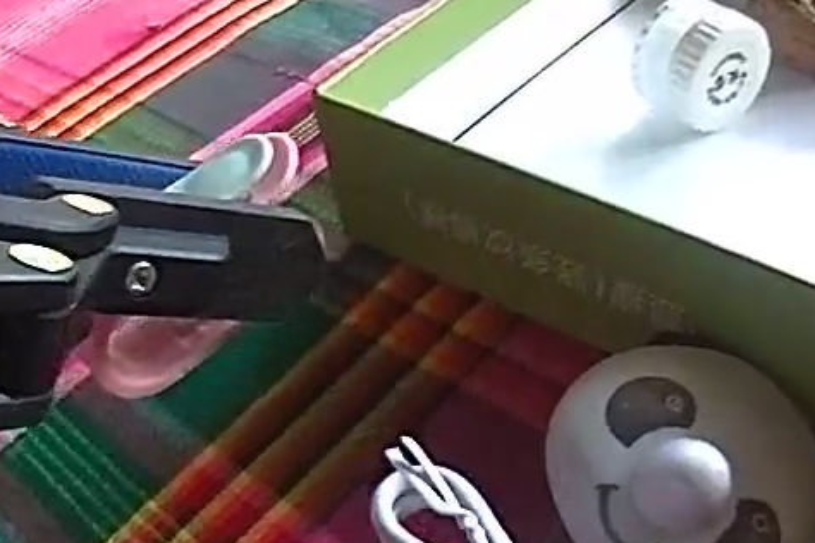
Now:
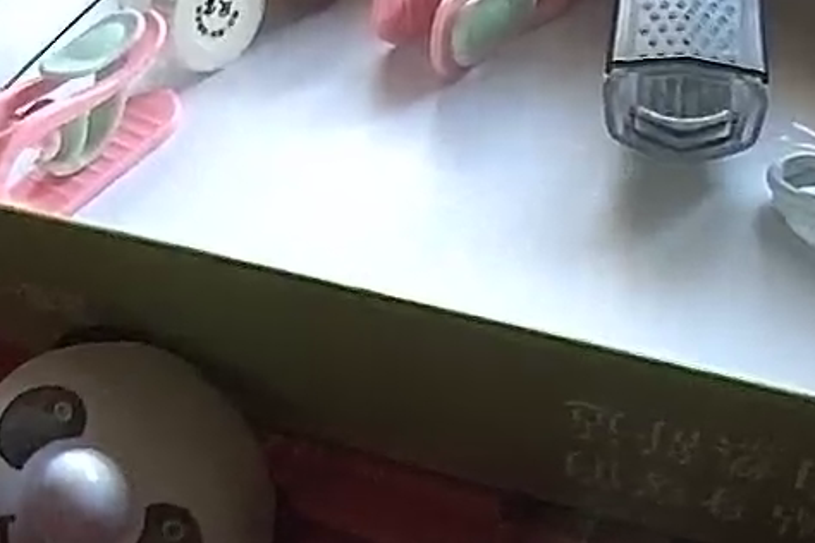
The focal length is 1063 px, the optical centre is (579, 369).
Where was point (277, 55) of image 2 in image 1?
[782, 118]
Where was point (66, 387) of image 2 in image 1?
[676, 382]
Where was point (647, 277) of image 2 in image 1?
out of view
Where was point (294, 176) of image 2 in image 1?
out of view
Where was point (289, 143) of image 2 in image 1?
[809, 200]
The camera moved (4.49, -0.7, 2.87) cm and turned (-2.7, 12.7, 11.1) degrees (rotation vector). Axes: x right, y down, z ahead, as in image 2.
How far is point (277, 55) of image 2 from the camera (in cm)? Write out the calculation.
Same point in image 1: (782, 118)
Lens distortion: too large to triangulate
Depth by eye ≈ 20.6 cm
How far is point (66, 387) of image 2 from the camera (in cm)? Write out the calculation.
Same point in image 1: (676, 382)
Lens distortion: too large to triangulate
Depth by eye ≈ 12.5 cm
